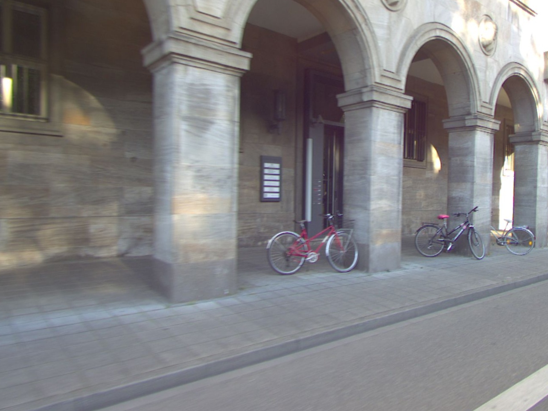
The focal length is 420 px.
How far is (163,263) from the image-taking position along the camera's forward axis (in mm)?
5610

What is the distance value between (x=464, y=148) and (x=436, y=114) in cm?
502

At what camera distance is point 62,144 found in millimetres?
7809

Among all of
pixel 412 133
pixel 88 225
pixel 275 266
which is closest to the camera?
pixel 275 266

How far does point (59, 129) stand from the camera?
773 centimetres

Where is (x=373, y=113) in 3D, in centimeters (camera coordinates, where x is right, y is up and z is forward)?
(179, 159, 742)

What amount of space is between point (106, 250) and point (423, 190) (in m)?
10.1

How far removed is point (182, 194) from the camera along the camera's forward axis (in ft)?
17.8

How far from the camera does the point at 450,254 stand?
954cm

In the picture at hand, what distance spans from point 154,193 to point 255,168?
176 inches

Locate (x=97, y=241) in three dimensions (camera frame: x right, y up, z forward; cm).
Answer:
(-323, -64, 816)

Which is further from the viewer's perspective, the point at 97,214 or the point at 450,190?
the point at 450,190

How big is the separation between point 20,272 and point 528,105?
1282 cm

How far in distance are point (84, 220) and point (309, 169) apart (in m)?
5.30

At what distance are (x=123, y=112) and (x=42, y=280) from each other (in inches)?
135

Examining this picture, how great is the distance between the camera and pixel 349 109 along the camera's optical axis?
7.87m

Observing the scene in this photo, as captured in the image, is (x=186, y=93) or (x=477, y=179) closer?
(x=186, y=93)

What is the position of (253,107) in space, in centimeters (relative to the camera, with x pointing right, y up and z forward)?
(-46, 222, 1003)

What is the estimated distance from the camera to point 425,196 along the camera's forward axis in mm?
14131

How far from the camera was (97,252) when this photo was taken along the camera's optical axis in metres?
8.17

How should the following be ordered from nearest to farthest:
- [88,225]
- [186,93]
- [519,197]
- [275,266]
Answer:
[186,93] < [275,266] < [88,225] < [519,197]

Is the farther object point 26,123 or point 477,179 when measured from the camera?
point 477,179

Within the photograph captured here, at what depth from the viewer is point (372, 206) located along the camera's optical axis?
24.6 feet
